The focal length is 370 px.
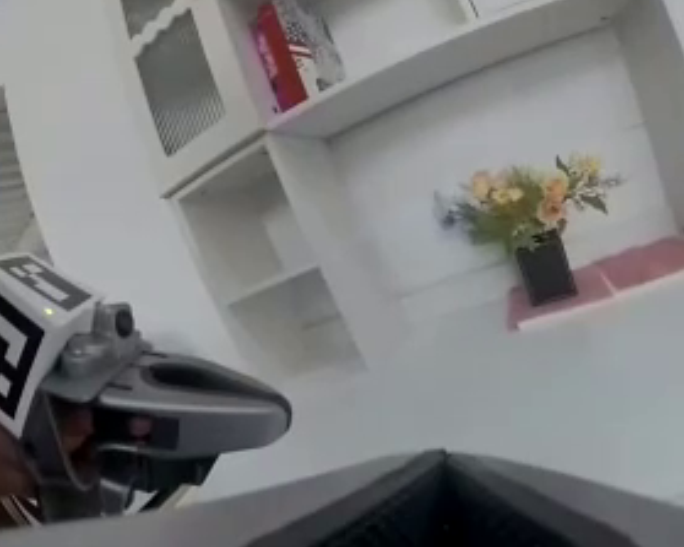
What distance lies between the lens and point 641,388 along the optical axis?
32.4 centimetres

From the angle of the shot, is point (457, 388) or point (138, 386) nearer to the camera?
point (138, 386)

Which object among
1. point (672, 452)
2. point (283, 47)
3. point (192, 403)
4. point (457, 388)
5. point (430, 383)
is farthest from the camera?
point (283, 47)

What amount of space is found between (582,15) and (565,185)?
0.367m

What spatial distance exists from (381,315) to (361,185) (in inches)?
12.18

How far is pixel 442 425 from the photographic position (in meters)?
0.481

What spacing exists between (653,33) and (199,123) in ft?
2.774

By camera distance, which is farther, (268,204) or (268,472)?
(268,204)

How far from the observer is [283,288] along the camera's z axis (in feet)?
3.314

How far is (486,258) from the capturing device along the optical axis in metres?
0.801

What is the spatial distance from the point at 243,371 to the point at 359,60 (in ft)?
3.107

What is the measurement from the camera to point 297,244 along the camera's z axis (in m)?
1.004

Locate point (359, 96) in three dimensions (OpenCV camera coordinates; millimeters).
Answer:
(19, -323, 659)

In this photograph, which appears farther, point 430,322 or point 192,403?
point 430,322

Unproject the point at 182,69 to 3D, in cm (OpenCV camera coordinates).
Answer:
(-33.6, -39.6, 71.0)

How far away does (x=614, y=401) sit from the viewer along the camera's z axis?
33.5 cm

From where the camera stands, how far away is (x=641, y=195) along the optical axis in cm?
61.6

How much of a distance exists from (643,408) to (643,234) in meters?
0.527

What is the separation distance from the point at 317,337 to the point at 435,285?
36.3cm

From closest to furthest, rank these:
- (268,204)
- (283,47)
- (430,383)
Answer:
1. (430,383)
2. (283,47)
3. (268,204)

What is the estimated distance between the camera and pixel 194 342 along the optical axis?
125.9cm

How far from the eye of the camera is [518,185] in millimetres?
479

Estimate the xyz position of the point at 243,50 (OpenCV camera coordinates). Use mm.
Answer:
(-204, -415, 671)
